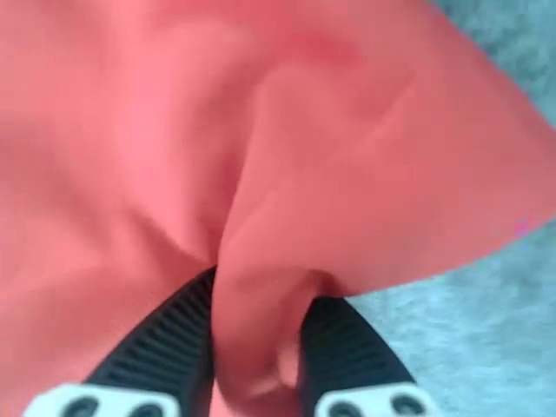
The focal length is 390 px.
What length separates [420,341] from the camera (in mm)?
129

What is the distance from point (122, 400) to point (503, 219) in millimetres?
100

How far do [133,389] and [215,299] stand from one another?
0.034m

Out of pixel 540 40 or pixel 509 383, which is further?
pixel 509 383

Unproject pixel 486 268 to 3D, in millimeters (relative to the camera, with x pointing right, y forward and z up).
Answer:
(59, 115, -17)

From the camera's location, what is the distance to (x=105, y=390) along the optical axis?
0.247 feet

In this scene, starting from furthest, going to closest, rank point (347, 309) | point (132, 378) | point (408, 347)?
point (408, 347) → point (347, 309) → point (132, 378)

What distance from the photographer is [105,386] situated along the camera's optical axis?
7.9 cm

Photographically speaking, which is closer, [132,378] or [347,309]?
[132,378]

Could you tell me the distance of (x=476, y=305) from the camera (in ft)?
0.400

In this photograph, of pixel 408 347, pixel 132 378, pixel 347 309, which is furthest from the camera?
pixel 408 347

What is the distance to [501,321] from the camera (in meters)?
0.124

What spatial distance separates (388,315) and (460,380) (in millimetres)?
40

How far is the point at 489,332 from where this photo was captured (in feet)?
0.414

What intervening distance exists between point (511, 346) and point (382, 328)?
0.042m

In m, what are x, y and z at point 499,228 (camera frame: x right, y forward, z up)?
(0.058, 0.107, -0.005)

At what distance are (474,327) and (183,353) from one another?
0.298 feet

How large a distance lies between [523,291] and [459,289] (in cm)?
1.9

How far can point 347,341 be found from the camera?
0.095 m

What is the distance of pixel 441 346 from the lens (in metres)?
0.130

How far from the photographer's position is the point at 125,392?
0.075 meters

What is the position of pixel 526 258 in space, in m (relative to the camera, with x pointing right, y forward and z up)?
(0.070, 0.114, -0.014)

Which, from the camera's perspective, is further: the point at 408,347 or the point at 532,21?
the point at 408,347
